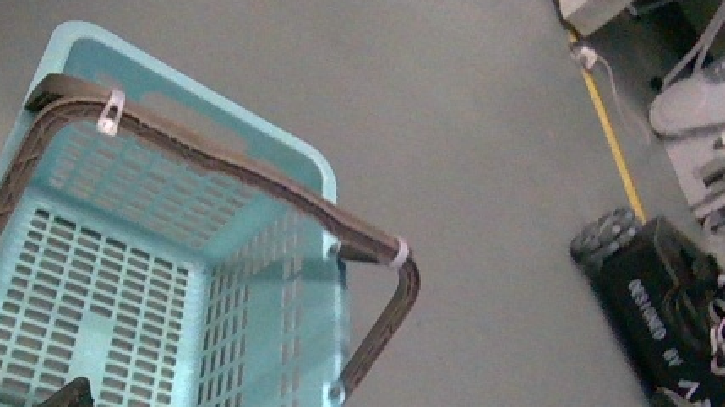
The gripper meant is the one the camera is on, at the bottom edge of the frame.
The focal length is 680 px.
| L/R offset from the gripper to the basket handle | Left by 14.3 cm. |
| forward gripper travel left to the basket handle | 27.9 cm. |
